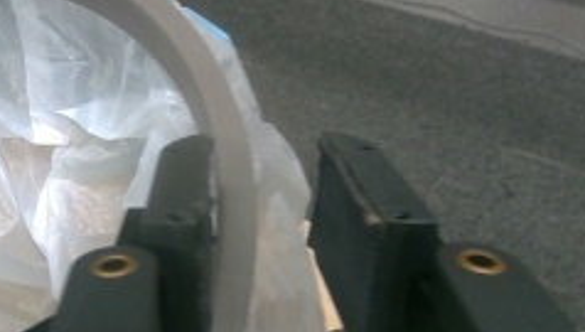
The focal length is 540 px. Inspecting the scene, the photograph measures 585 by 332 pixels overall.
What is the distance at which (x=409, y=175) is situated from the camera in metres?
1.20

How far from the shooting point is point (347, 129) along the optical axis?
4.128ft

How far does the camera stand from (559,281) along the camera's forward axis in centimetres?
108.3

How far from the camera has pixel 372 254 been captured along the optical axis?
0.08m

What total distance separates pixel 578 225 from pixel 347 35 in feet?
2.24

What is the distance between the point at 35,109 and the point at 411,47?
1.34 metres

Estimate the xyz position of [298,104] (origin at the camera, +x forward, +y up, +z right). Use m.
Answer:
(1.293, 0.148, 0.011)

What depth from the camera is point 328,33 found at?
1443mm

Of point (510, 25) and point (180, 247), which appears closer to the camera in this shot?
point (180, 247)

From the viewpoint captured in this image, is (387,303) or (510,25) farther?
(510,25)

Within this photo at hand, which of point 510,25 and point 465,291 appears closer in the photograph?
point 465,291

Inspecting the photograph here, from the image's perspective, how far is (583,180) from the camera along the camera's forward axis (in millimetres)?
1214

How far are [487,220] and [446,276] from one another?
114.3 centimetres

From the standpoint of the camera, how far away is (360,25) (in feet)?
4.81

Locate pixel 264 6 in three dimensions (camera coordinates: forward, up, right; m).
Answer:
(1.496, 0.452, -0.082)

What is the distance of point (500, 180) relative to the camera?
120.3cm

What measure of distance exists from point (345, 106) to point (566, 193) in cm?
48.9

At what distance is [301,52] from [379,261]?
135.4 centimetres

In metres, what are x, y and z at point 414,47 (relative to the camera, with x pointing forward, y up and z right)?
(1.423, 0.306, 0.308)

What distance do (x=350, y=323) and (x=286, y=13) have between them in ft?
4.82

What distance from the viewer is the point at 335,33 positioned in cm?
144.4
